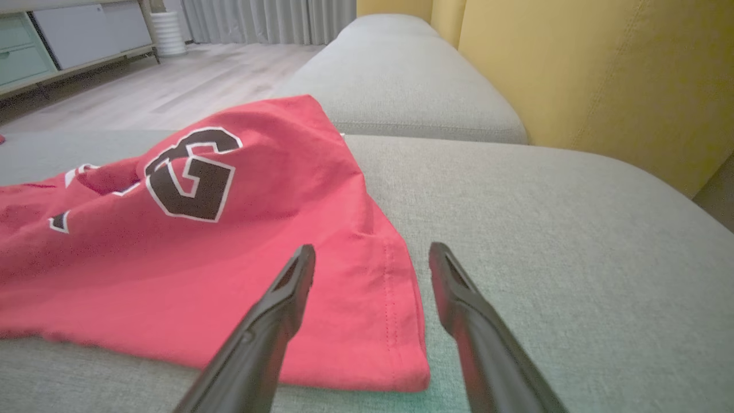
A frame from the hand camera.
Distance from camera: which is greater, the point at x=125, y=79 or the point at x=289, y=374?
the point at x=125, y=79
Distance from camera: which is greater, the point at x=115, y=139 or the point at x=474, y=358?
the point at x=115, y=139
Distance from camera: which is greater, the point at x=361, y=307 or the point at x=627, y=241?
the point at x=627, y=241
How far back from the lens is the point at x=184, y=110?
1513 mm
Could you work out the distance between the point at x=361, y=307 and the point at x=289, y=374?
50 mm
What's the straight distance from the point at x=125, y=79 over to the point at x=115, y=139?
2447 mm
